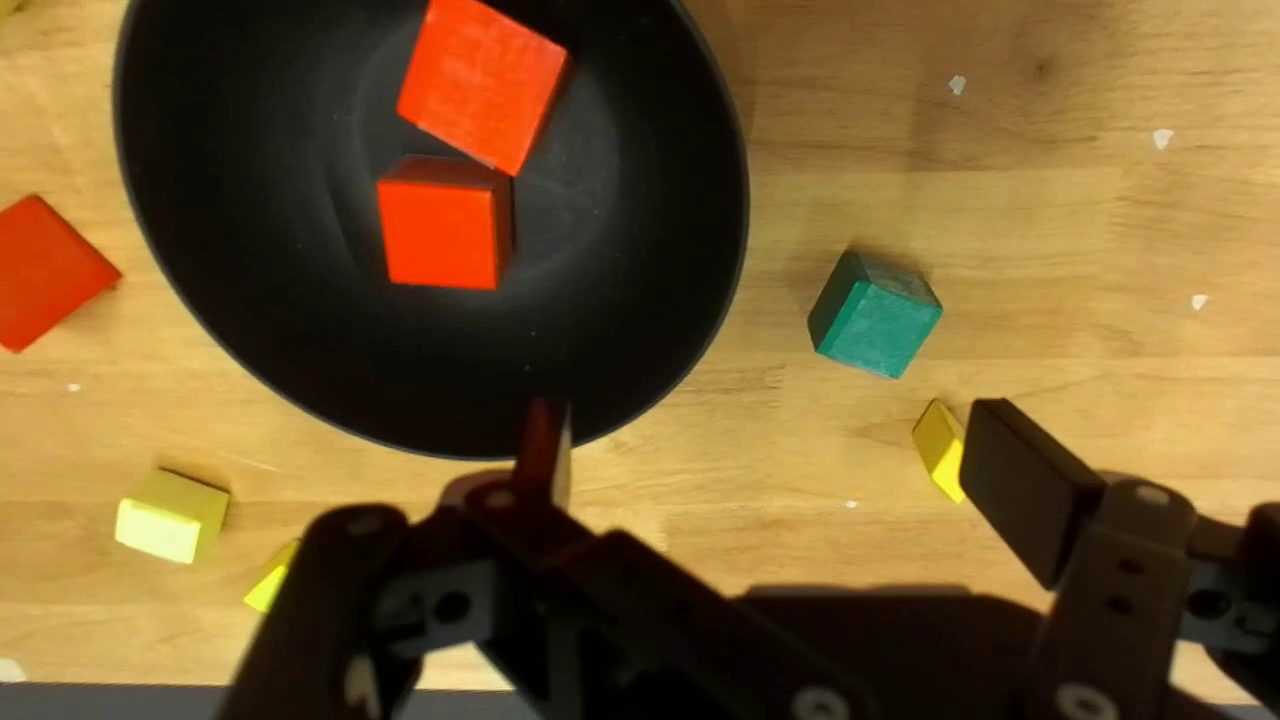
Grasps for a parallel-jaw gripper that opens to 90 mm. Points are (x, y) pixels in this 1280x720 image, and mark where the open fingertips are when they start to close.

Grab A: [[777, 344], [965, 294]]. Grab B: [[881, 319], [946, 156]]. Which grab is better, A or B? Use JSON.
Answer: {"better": "A", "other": "finger_hits_object"}

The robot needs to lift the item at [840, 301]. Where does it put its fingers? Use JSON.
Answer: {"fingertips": [[846, 375], [902, 228]]}

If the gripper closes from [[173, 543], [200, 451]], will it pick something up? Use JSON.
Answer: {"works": true}

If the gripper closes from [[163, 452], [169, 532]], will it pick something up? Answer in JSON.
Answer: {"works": true}

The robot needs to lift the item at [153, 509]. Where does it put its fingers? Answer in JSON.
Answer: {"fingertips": [[112, 501], [262, 510]]}

